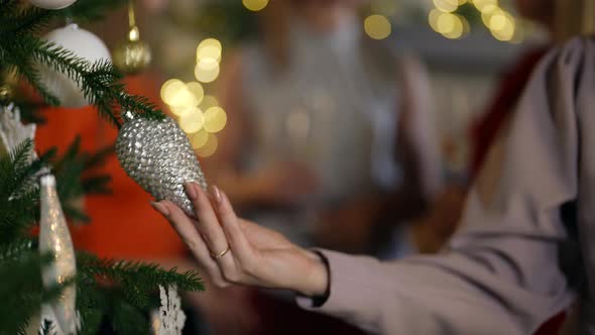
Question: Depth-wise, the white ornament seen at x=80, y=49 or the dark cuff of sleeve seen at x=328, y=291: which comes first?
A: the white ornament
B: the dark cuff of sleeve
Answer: A: the white ornament

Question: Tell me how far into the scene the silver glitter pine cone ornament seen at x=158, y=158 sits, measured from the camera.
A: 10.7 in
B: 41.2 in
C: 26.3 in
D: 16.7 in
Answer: B: 41.2 in

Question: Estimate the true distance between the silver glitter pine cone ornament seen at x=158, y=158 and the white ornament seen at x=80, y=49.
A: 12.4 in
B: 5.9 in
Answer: B: 5.9 in

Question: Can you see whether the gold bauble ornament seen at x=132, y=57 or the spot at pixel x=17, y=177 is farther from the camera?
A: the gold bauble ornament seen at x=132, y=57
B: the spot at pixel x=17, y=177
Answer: A: the gold bauble ornament seen at x=132, y=57

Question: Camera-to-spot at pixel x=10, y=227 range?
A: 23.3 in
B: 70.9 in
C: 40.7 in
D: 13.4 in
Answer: C: 40.7 in

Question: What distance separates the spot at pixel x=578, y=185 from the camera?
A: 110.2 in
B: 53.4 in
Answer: B: 53.4 in

